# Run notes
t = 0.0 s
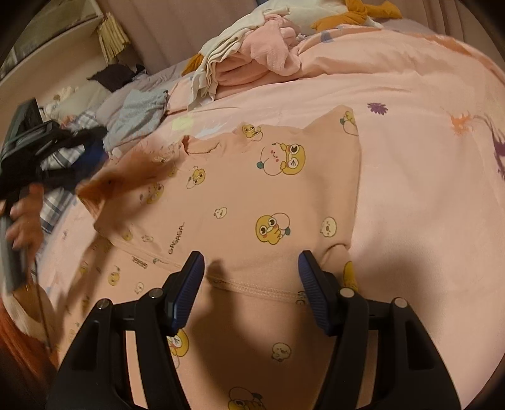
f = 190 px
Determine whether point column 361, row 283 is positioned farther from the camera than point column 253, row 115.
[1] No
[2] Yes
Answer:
1
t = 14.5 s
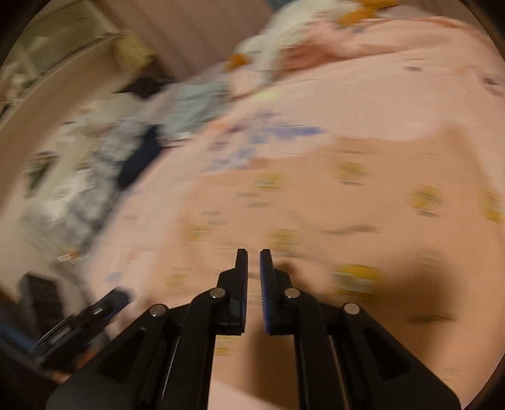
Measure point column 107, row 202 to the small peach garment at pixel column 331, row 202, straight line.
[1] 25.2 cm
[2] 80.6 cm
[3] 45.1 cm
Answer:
2
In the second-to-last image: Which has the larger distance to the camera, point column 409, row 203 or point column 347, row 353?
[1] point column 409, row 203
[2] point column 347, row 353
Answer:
1
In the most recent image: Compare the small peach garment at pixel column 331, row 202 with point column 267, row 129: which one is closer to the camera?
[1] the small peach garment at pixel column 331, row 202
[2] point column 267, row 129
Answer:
1
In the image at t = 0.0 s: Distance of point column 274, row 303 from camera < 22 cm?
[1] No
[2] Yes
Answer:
2
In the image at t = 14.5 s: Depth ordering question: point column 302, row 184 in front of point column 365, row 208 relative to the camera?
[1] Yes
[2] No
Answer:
2
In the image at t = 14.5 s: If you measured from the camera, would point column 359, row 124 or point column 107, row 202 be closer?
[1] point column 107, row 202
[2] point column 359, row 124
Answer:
2
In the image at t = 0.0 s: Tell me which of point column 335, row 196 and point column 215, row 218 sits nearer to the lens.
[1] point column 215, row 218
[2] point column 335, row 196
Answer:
2
